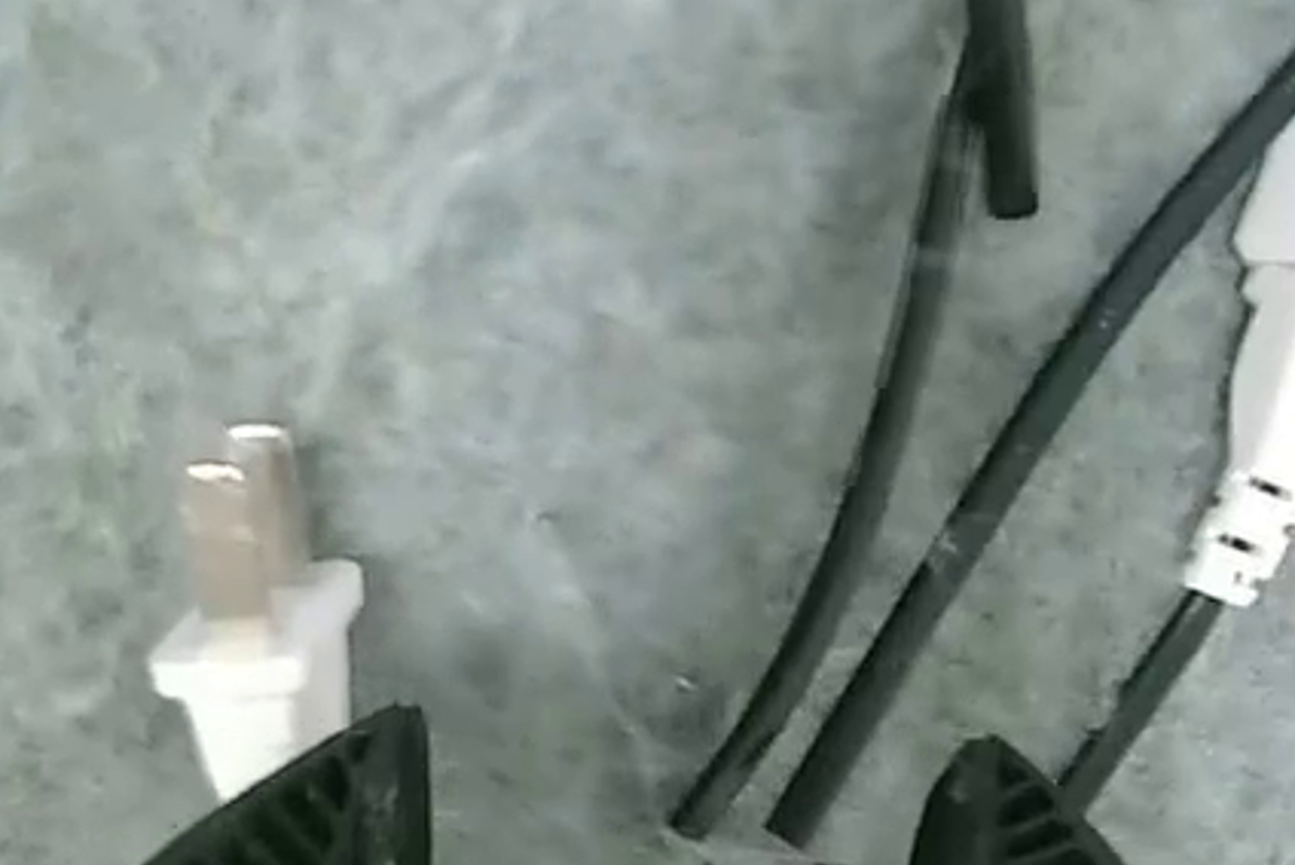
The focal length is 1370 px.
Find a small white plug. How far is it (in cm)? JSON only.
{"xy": [258, 658], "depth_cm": 13.4}
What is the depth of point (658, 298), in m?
0.150
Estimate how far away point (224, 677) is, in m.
0.134
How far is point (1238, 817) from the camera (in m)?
0.203
